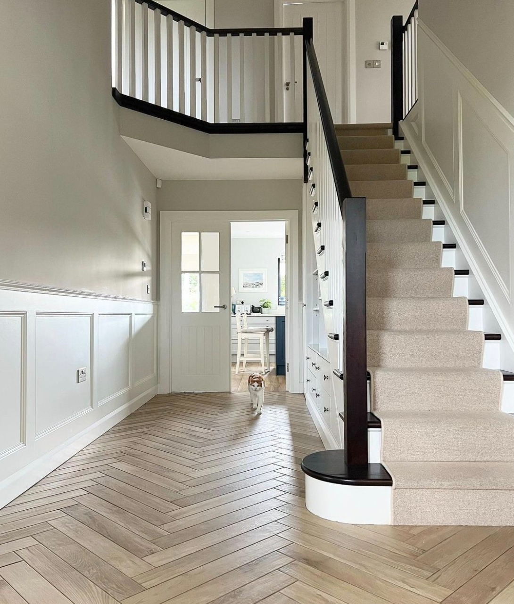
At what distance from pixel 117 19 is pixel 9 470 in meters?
3.38

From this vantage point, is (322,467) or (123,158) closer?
(322,467)

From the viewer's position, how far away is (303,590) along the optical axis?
4.88ft

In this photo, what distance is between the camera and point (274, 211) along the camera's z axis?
5445mm

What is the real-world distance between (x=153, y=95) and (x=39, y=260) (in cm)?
350

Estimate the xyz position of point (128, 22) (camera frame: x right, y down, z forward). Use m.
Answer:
(-1.06, -2.31, 4.24)

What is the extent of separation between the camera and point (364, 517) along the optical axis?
6.36 ft

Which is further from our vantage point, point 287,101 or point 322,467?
point 287,101

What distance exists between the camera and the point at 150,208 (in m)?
5.10

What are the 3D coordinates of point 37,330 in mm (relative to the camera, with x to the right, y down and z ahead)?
(-1102, 146, 2576)

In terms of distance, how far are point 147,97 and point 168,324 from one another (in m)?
2.31

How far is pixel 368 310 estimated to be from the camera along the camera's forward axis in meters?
2.81

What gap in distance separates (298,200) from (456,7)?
8.40ft

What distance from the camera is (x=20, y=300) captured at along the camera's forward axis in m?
2.37

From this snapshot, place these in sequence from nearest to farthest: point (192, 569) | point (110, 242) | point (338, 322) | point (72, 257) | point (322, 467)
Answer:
point (192, 569), point (322, 467), point (338, 322), point (72, 257), point (110, 242)

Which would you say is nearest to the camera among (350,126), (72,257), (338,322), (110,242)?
(338,322)

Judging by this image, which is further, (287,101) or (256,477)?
(287,101)

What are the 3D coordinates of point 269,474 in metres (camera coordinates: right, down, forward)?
(0.06, 0.87, 2.60)

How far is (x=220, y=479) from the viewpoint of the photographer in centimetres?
252

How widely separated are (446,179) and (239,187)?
8.45ft

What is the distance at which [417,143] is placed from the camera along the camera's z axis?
4051 millimetres

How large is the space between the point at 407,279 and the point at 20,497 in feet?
7.57

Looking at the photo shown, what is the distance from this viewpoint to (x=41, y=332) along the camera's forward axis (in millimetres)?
2623
